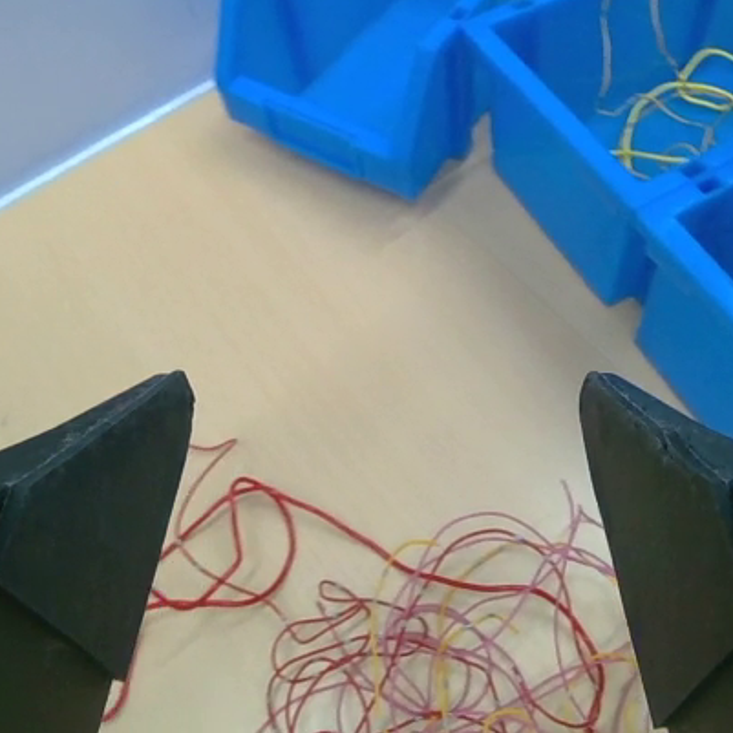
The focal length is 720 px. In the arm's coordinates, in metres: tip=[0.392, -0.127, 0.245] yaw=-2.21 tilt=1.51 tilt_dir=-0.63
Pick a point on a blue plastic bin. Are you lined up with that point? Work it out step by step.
Blue plastic bin: at (344, 59)
Going straight down, the gripper lands at: (462, 619)
Gap right in the image ~ -0.067 m
Gap up in the image ~ 0.384 m
Image right, in the arm's axes = (cos(yaw), sin(yaw)) = (cos(-2.21), sin(-2.21)) = (-0.597, -0.803)
Image up, in the arm's axes = (-sin(yaw), cos(yaw)) = (0.803, -0.597)
Move = gap right * image right + gap up * image up = -0.067 * (-0.597, -0.803) + 0.384 * (0.803, -0.597) = (0.348, -0.175) m
Goal = tip + move = (0.392, -0.127) + (0.348, -0.175) = (0.740, -0.302) m
Distance to move = sqrt(0.348**2 + (-0.175)**2) = 0.390 m
Lined up (within 0.02 m)? 0.390 >= 0.02, so no
